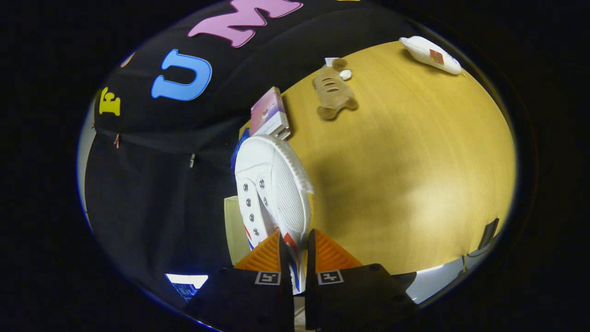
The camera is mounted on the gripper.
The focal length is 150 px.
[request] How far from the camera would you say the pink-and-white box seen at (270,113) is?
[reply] 48.0 cm.
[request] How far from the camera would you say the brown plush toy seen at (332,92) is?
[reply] 35.7 cm.
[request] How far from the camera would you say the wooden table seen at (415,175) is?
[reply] 24.6 cm.
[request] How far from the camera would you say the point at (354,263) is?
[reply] 7.5 cm.
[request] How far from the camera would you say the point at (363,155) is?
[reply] 34.3 cm.
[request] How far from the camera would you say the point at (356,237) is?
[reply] 32.1 cm.
